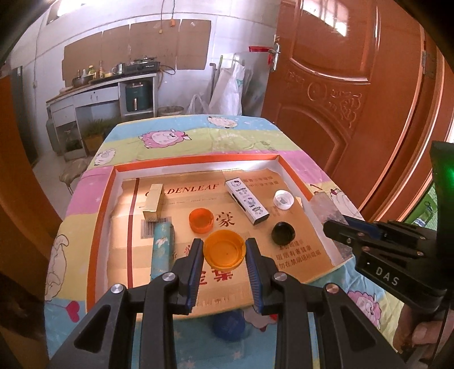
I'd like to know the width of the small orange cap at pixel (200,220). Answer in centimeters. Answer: That'd be about 3.1 centimeters.
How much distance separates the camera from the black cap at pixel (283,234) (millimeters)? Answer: Depth: 208 millimeters.
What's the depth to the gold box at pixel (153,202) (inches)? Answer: Its depth is about 8.1 inches.
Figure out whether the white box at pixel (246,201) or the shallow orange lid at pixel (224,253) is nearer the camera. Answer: Should be the shallow orange lid.
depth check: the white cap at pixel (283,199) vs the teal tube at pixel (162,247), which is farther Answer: Looks like the white cap.
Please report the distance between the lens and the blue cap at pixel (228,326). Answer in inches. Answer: I'd say 5.0 inches.
